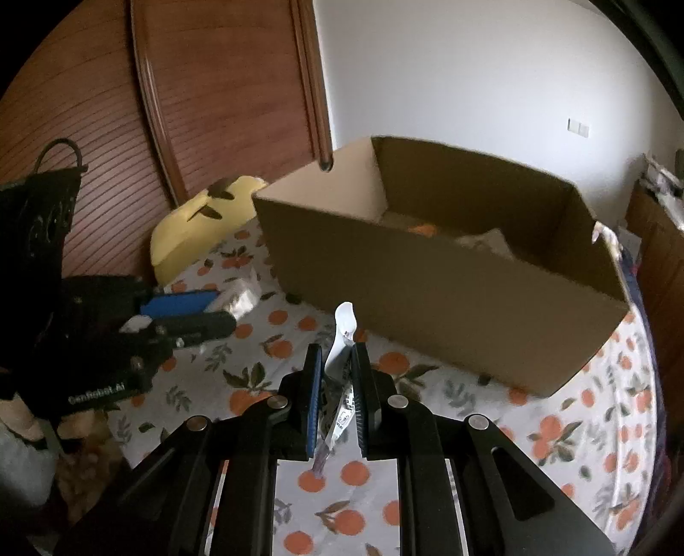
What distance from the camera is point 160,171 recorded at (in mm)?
589

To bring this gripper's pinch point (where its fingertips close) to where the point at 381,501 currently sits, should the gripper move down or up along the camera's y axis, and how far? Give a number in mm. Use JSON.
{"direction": "down", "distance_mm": 115}

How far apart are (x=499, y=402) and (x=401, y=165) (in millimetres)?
330

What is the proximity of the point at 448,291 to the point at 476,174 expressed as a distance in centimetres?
23.2

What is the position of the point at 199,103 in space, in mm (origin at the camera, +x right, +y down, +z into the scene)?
(-409, -540, 572)

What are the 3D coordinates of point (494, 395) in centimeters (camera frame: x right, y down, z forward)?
(13.6, 9.5, 18.0)

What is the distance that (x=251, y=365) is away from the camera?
0.231 meters

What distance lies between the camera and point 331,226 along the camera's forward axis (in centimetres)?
18.2

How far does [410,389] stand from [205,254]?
1.147 feet

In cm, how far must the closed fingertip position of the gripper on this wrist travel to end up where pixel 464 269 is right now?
8.8

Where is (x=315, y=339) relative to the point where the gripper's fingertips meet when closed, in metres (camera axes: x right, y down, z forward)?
(-0.021, 0.017, 0.119)

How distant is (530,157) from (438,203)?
1.710m

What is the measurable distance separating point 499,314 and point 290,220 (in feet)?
0.555

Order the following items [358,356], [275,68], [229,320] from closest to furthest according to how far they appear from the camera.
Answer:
[358,356], [229,320], [275,68]

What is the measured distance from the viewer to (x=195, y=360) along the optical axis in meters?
0.237

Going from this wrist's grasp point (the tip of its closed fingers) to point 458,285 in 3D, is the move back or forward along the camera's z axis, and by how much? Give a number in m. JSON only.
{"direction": "forward", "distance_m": 0.023}

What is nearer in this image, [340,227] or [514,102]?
[340,227]

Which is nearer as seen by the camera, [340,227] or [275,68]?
[340,227]

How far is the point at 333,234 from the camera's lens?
0.186 metres

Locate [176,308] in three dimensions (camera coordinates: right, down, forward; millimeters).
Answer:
(-106, 16, 152)

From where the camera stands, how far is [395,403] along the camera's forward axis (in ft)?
0.253

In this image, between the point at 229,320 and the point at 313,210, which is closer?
the point at 229,320

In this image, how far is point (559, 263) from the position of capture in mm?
229

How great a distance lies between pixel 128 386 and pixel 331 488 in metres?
0.148

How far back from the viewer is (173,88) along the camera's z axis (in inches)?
18.74

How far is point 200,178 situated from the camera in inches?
27.04

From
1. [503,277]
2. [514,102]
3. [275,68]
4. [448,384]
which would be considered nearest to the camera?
[503,277]
